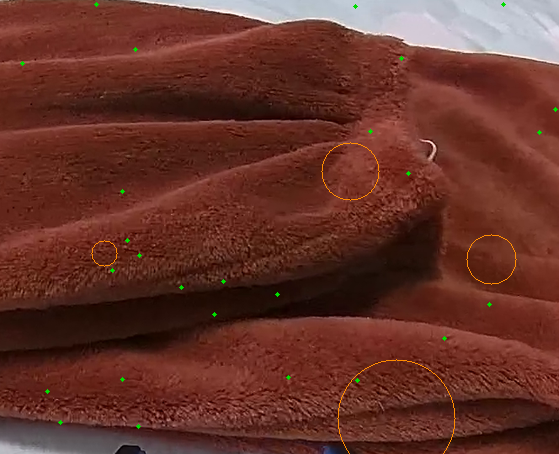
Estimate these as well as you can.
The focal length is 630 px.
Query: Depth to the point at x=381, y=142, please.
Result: 9.4 inches.
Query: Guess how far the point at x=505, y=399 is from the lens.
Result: 7.8 inches.
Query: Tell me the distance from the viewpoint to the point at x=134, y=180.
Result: 8.7 inches.
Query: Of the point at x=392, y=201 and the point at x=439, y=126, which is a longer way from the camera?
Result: The point at x=439, y=126.
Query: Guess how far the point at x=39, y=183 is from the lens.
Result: 8.2 inches.
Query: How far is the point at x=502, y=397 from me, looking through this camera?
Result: 7.5 inches.
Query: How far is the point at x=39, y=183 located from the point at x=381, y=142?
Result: 5.1 inches.
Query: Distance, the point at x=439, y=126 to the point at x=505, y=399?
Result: 6.5 inches.
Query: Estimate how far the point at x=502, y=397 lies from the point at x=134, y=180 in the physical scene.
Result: 5.9 inches.
